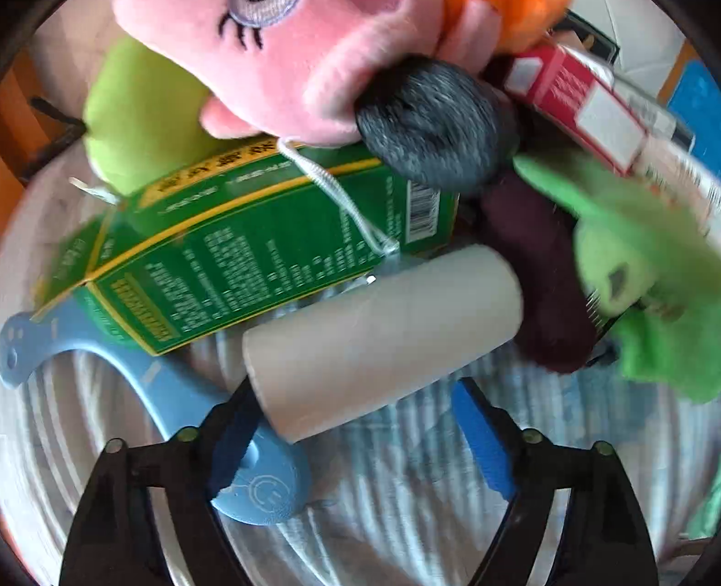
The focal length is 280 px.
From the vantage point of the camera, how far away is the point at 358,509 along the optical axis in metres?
0.099

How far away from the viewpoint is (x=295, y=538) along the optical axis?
0.091 metres

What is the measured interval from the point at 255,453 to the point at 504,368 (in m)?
0.123

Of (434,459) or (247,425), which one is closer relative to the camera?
(247,425)

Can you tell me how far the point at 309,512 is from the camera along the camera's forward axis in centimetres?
9.8

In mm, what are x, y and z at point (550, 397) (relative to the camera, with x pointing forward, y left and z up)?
(118, -102, -55)

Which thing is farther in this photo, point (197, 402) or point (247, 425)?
point (197, 402)

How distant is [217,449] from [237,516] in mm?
63

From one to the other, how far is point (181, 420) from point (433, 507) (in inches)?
4.84

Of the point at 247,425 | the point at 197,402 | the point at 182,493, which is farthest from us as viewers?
the point at 197,402

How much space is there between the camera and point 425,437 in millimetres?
111

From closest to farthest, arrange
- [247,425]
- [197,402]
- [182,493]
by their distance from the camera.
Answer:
[182,493] < [247,425] < [197,402]

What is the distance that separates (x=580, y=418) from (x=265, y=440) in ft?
0.549

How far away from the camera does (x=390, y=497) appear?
100 mm

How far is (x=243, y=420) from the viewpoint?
81mm

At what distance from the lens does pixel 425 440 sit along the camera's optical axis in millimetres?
110

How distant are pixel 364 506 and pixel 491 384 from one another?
0.274 ft

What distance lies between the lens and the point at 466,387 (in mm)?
99

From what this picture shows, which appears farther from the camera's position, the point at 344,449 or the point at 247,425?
the point at 344,449

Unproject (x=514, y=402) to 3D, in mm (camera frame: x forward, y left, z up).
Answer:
(118, -78, -54)

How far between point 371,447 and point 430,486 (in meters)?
0.035

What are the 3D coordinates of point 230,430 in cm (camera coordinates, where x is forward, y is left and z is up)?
(7.1, 3.9, -4.1)

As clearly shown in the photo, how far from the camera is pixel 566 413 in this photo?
0.114 m
